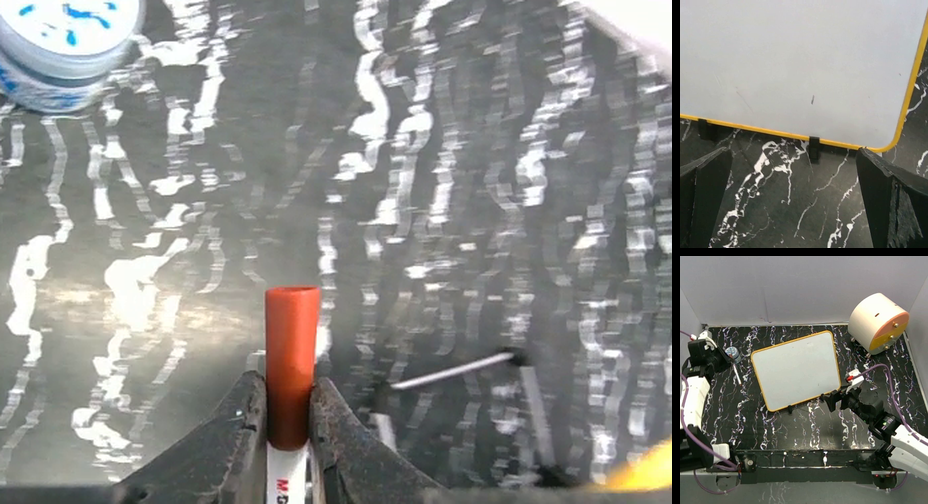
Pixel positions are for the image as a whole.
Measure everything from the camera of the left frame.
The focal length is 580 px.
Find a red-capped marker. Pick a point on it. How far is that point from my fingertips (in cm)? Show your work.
Where the fingertips would meet: at (286, 386), depth: about 14.9 cm
Red-capped marker: at (291, 341), depth: about 13.2 cm
Forward = object depth - fingertip depth = 13.2 - 14.9 = -1.7 cm
Right of the fingertips: about 0.2 cm
Down from the fingertips: about -1.2 cm
Straight-line distance = sqrt(forward^2 + right^2 + down^2) = sqrt((-1.7)^2 + 0.2^2 + (-1.2)^2) = 2.1 cm
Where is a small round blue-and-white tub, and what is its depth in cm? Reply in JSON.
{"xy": [61, 31], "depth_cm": 23.9}
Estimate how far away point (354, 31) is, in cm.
39.9
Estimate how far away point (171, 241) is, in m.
0.332
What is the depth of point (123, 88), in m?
0.320
